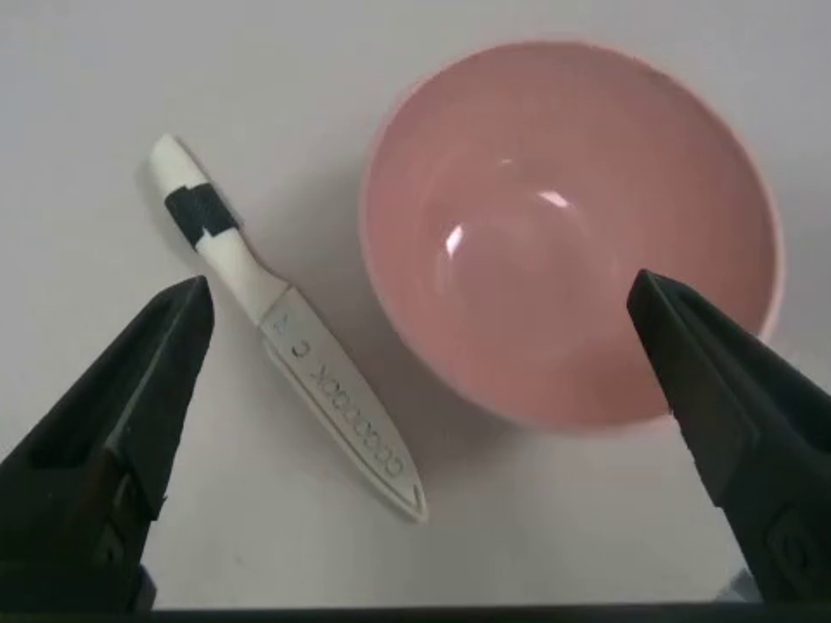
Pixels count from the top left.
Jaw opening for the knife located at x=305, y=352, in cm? 2.6 cm.
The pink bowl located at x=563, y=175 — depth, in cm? 25.6 cm.
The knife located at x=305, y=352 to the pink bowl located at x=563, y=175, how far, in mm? 140 mm.
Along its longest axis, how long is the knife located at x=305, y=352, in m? 0.204 m.
